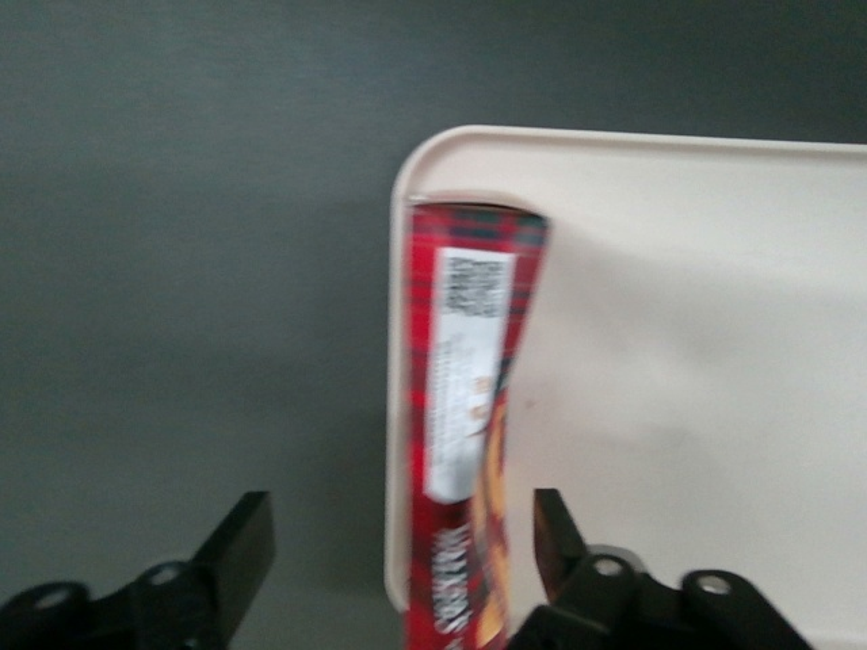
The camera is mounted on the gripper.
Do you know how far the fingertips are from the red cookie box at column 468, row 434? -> 3.5 cm
